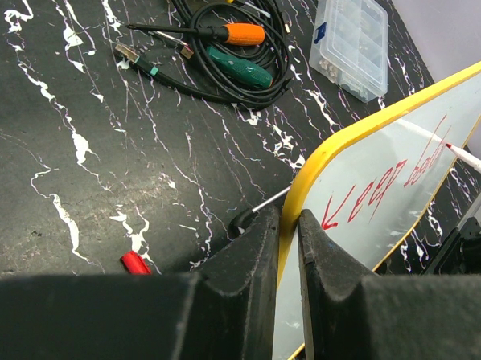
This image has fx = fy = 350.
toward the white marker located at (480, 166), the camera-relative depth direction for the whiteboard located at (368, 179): farther
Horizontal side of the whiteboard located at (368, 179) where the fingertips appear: left
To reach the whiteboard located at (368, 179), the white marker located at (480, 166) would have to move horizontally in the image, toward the left.
